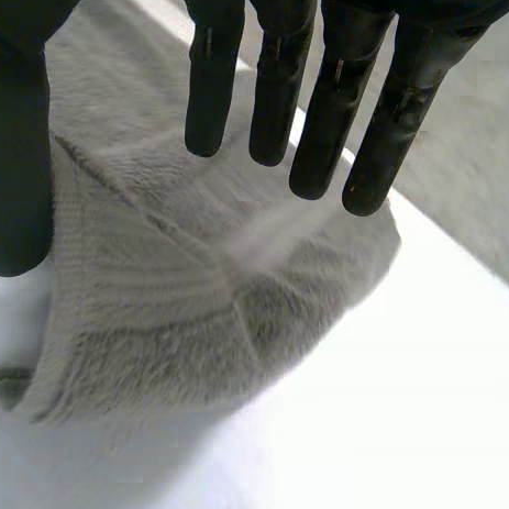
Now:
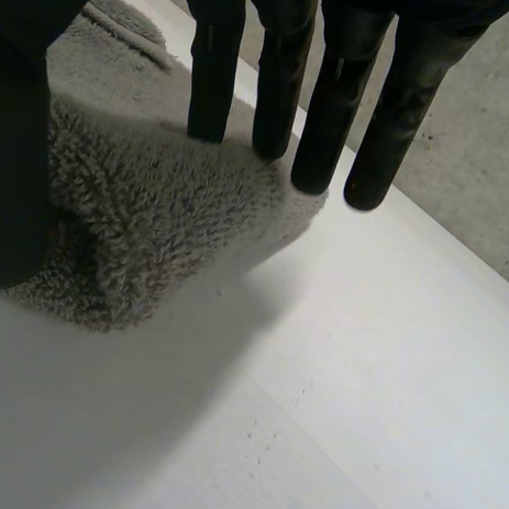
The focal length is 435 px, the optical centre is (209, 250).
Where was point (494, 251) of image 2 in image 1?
[485, 246]
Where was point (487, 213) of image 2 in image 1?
[478, 208]
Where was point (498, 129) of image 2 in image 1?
[488, 121]
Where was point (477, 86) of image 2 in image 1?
[467, 77]
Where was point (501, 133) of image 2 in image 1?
[492, 125]
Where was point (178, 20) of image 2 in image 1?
[169, 15]
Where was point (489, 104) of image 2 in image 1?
[479, 96]
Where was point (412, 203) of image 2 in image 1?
[401, 198]
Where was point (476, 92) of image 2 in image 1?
[466, 84]
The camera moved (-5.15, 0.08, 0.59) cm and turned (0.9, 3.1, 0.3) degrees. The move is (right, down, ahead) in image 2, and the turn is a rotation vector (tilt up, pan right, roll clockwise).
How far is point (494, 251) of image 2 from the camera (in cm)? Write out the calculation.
Same point in image 1: (485, 246)
Lens distortion: small
Corrected for the turn = (485, 246) rotated by (-0.9, -3.1, -0.3) degrees = (453, 252)
Disparity in x = 453 − 494 = -41 px
Pixels from centre = 453 − 209 = 244 px
Depth = (focal length × move right − pixels from centre × move ahead) / disparity = (435 × (-5.15) − 244 × 0.59) / (-41) = (-2240.25 − 143.96) / (-41) = -2384.21 / (-41) = 58.2 cm
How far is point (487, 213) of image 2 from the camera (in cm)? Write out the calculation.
Same point in image 1: (478, 208)
Lens distortion: small
Corrected for the turn = (478, 208) rotated by (-0.9, -3.1, -0.3) degrees = (446, 215)
Disparity in x = 446 − 487 = -41 px
Pixels from centre = 446 − 209 = 237 px
Depth = (focal length × move right − pixels from centre × move ahead) / disparity = (435 × (-5.15) − 237 × 0.59) / (-41) = (-2240.25 − 139.83) / (-41) = -2380.08 / (-41) = 58.1 cm
